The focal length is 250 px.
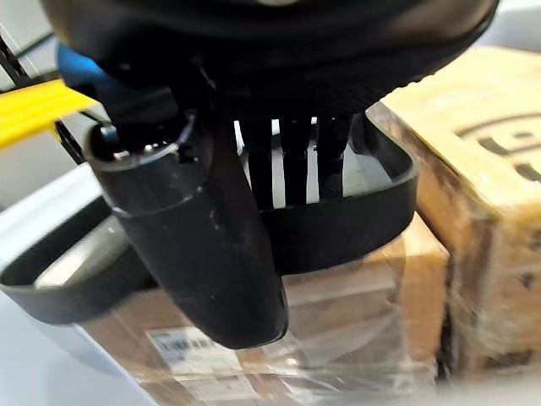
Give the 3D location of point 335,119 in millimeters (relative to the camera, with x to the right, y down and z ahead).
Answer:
(21, -30, 83)

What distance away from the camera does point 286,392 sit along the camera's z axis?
0.189m

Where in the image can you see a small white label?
(182, 343)

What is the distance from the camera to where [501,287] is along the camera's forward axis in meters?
0.121

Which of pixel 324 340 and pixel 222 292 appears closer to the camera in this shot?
pixel 222 292

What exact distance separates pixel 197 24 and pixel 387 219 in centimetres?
8.2

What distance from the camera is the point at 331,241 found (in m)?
0.090

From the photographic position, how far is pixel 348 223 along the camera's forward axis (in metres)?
0.088

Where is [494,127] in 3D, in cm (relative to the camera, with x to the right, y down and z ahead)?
(12.0, -4.5, 13.7)

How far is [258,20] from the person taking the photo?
43 millimetres

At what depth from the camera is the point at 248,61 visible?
0.050m

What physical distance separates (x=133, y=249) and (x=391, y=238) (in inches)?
5.36

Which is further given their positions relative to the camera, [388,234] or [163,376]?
[163,376]

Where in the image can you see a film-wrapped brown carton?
(339, 331)

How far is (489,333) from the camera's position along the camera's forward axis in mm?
136

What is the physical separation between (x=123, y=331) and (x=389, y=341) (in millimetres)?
172

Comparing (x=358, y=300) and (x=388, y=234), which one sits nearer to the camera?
(x=388, y=234)

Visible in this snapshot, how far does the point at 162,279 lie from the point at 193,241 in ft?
0.050

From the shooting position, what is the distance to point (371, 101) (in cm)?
6.5
